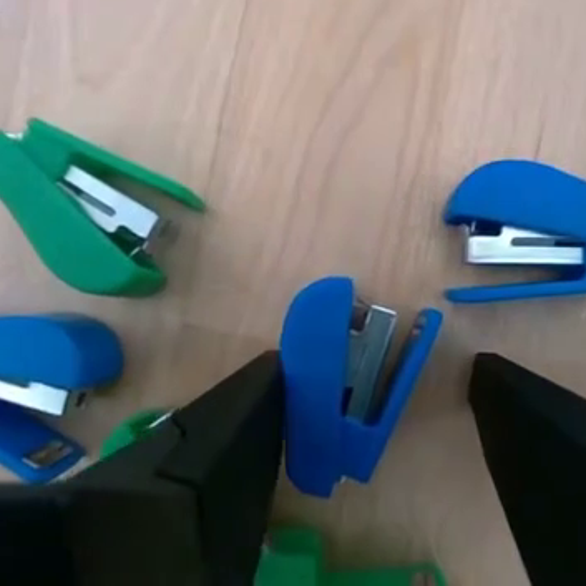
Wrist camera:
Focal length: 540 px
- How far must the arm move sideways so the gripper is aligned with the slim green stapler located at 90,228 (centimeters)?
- Left: 5.6cm
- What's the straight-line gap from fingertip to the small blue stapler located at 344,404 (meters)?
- About 0.011m
